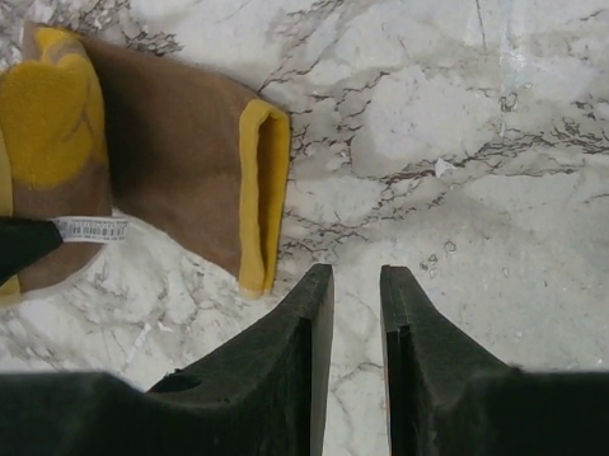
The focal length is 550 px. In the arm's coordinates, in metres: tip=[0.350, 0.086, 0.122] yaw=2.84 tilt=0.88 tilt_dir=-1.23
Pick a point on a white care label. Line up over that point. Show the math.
White care label: pixel (78, 228)
Where the gripper would land: (512, 204)
Offset right in the image ≈ -0.203 m
Offset up in the image ≈ -0.022 m
Image right, in the arm's axes = (cos(yaw), sin(yaw)) = (cos(2.84), sin(2.84)) = (-0.955, 0.297)
Image up, in the arm's axes = (-sin(yaw), cos(yaw)) = (-0.297, -0.955)
Move = offset right × image right + offset up × image up = -0.203 × (-0.955, 0.297) + (-0.022) × (-0.297, -0.955) = (0.200, -0.039) m
Target = tip + move = (0.350, 0.086) + (0.200, -0.039) = (0.550, 0.047) m
Length of the move = √(0.200² + (-0.039)²) = 0.204 m
Lined up to begin with (within 0.02 m)? 0.204 ≥ 0.02, so no
